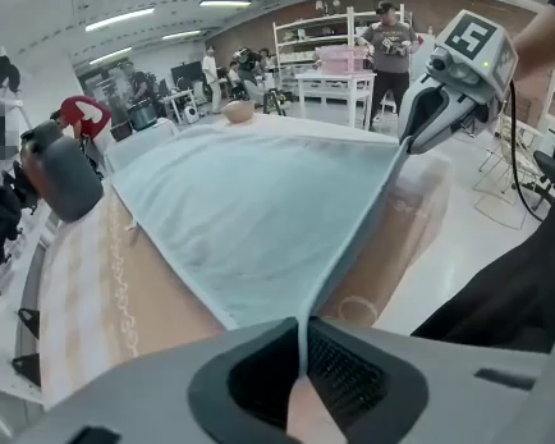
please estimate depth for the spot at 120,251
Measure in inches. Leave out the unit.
8.8
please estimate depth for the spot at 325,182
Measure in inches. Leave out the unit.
9.5
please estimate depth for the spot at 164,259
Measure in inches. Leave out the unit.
7.9
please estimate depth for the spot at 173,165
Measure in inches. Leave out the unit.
14.3
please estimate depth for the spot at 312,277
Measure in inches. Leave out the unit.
5.8
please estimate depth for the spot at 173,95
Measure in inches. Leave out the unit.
157.1
